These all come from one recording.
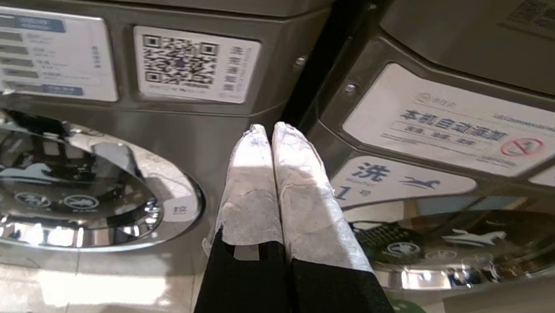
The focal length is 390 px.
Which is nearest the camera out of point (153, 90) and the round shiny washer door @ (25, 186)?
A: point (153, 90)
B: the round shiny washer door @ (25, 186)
A
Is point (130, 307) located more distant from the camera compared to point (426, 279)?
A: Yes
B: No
A
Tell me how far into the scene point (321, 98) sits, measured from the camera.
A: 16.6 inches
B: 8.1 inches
A
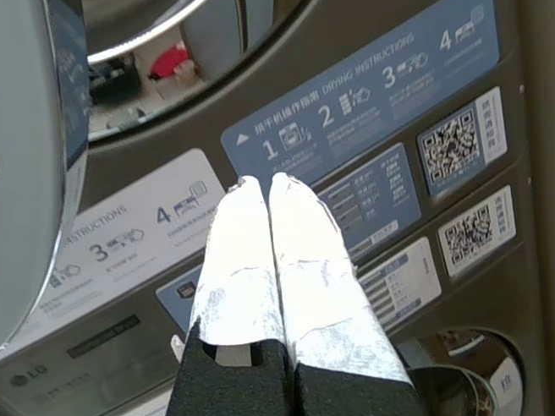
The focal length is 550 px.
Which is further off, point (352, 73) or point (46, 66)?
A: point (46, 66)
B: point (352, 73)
B
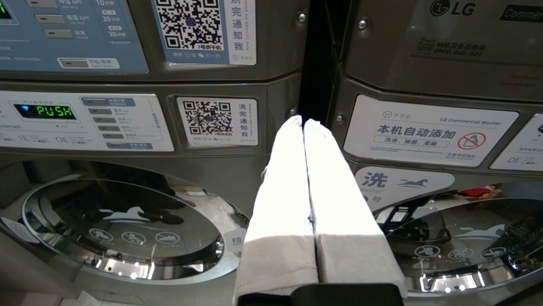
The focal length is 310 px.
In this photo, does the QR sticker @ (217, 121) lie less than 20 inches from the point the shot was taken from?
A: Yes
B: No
A
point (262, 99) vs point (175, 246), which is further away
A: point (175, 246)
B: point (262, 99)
A
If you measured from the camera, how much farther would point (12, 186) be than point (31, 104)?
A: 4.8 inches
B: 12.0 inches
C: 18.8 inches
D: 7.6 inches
D
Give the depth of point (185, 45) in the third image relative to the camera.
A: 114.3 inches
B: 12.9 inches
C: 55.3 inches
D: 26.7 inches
B
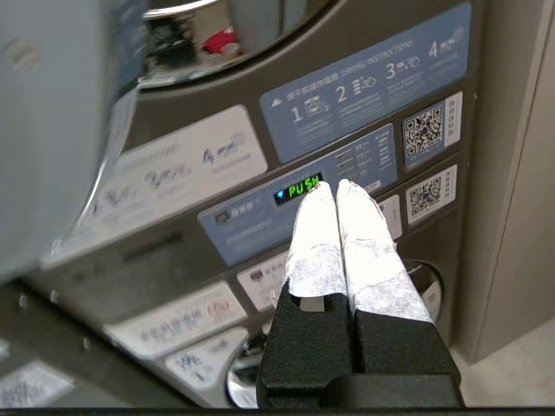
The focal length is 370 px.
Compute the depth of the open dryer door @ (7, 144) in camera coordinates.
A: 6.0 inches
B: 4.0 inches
A
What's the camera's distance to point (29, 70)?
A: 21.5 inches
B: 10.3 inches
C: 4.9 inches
C
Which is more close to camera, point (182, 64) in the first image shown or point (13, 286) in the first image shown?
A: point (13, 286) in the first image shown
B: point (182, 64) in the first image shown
B
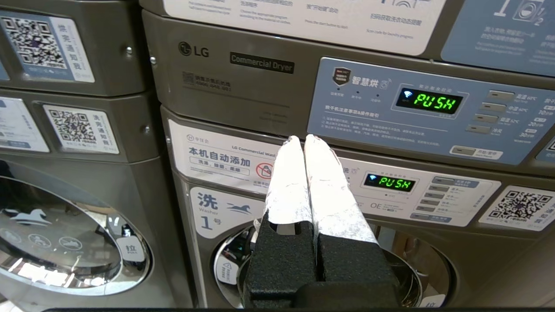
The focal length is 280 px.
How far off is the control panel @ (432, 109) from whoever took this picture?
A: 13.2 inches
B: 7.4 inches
A
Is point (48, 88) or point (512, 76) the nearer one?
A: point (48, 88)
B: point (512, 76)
B
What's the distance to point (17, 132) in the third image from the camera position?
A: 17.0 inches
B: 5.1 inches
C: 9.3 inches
A
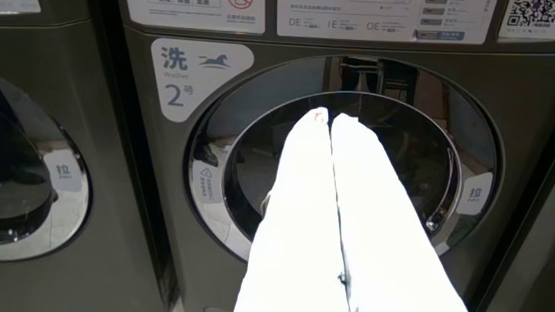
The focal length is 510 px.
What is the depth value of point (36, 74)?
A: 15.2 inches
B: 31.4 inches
B
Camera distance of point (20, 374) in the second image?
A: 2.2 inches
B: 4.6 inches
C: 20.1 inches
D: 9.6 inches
C
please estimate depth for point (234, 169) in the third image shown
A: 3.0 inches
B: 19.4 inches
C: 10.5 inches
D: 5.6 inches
B
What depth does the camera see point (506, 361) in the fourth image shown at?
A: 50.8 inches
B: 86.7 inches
A
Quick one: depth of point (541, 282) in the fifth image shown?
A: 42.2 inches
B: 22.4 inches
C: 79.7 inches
B
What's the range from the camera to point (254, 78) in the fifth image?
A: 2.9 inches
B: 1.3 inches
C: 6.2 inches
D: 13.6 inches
D
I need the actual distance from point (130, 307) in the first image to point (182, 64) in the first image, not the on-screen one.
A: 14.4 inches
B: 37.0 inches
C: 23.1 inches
B
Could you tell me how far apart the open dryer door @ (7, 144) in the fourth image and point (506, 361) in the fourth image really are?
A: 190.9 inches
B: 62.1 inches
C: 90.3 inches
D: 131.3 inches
B
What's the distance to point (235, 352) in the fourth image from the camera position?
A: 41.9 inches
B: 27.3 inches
B
